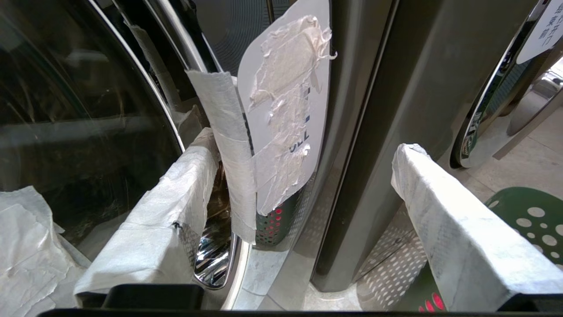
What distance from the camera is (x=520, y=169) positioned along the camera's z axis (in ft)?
2.969

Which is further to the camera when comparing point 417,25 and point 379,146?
point 379,146

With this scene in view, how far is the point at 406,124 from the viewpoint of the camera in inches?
9.99

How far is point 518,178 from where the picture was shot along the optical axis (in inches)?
34.53

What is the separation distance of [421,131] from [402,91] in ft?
0.257

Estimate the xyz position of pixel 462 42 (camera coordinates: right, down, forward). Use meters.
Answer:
(0.134, -0.086, 0.209)

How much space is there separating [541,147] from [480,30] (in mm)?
1091

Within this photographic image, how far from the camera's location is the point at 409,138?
27.8cm

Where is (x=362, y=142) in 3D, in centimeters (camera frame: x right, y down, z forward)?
(7.4, -1.6, 26.1)

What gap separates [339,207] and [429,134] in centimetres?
12.6

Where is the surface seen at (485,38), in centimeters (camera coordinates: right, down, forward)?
(15.9, -9.3, 21.9)

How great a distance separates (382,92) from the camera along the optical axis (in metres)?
0.223

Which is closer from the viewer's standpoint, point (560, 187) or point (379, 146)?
point (379, 146)

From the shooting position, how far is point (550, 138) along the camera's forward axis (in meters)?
1.027

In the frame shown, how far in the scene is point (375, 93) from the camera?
223 millimetres

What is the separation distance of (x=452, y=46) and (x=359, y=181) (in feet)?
0.486

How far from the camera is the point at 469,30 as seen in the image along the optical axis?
8.00 inches

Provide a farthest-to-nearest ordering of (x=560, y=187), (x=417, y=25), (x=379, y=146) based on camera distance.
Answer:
(x=560, y=187) → (x=379, y=146) → (x=417, y=25)

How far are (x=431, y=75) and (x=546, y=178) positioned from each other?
98.5cm

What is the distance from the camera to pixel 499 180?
0.870 metres

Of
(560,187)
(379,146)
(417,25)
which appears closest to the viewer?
(417,25)

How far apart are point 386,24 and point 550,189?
1.025 metres
